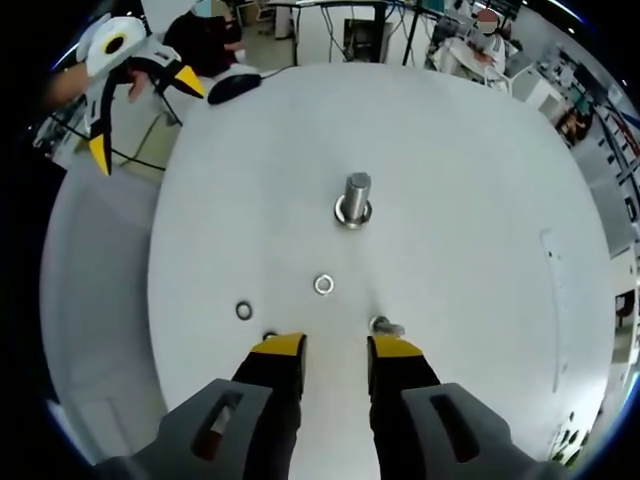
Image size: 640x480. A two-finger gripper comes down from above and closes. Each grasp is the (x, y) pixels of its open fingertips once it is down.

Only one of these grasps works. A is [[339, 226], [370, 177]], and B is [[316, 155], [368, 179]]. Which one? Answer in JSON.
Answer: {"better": "A", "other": "misses"}

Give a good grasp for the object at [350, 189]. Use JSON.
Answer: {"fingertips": [[322, 187], [388, 217]]}

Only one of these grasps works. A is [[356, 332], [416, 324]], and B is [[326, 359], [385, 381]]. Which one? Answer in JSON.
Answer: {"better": "A", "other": "misses"}

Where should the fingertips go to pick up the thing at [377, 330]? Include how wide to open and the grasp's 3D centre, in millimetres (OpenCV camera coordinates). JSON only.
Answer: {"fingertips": [[384, 311], [388, 345]], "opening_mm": 29, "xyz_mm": [49, 70, 162]}

